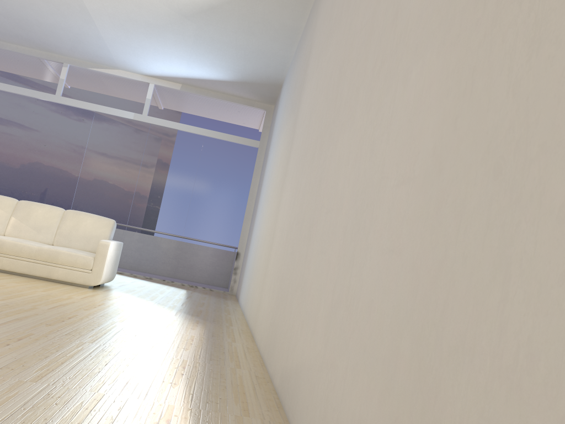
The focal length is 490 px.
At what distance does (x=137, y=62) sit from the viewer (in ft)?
27.4

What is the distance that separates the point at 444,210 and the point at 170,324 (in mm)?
3511

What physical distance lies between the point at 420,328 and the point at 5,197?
20.8ft

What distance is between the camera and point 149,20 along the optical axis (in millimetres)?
6647

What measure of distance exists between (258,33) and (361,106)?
4.81 meters

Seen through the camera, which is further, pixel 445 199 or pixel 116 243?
pixel 116 243

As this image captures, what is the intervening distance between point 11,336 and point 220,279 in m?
6.17

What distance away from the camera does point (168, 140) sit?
8.92 metres

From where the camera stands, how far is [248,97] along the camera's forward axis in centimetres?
903

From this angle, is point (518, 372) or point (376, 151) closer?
point (518, 372)

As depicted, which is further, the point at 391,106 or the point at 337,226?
the point at 337,226

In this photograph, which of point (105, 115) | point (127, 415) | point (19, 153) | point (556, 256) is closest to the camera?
point (556, 256)

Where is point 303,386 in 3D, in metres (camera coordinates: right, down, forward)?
(0.09, 0.72, 2.01)

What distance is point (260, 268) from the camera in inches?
201

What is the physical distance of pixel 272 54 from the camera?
6.96m

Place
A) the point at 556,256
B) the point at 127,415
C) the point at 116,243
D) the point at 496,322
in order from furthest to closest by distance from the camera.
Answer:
the point at 116,243 → the point at 127,415 → the point at 496,322 → the point at 556,256

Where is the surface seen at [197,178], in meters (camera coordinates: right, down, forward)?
(-1.54, -0.61, 8.92)

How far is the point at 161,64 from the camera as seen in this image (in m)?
8.23

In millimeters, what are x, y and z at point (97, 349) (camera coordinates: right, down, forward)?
(-1047, 778, 2767)

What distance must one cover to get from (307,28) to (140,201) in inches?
186

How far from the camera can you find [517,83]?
861mm

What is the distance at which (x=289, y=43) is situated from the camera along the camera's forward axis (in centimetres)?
653

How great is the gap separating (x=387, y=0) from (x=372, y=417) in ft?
5.12
